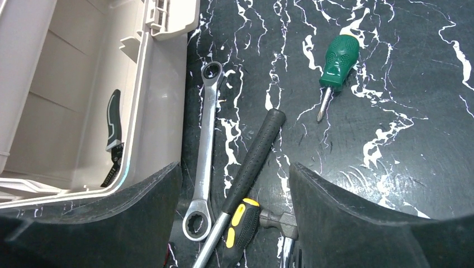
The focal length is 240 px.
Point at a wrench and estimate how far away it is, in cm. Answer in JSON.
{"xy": [198, 211], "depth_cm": 26.9}
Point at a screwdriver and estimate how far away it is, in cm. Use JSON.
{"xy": [342, 50], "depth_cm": 25.5}
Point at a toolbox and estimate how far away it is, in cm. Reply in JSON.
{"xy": [86, 47], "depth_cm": 41.4}
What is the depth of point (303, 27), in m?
0.319
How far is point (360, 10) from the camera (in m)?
0.299
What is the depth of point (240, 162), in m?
0.285
